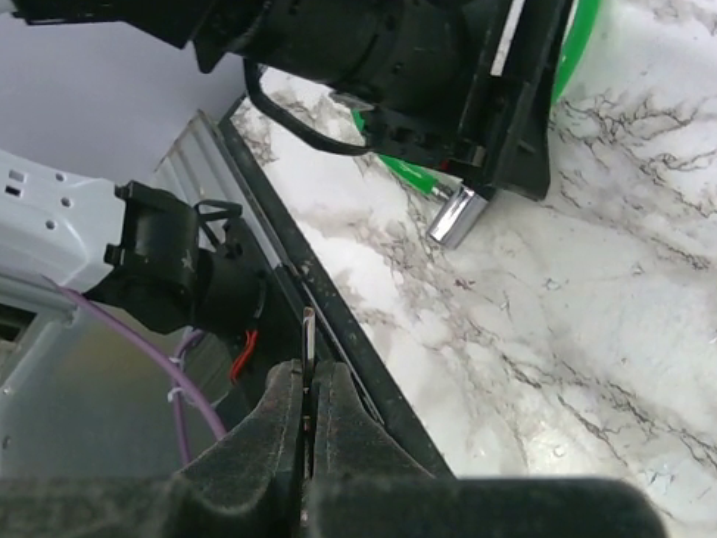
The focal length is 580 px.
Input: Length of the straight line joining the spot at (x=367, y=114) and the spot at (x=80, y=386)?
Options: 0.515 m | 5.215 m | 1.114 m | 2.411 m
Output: 0.515 m
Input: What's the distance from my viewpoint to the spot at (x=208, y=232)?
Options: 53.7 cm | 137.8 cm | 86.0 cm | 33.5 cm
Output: 53.7 cm
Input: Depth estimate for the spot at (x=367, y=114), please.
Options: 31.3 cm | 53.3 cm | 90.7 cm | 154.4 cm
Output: 31.3 cm
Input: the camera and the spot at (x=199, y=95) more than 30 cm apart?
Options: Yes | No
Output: Yes
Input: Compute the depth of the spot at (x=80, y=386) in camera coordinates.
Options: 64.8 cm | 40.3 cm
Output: 64.8 cm
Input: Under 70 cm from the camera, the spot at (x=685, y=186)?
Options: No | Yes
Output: Yes
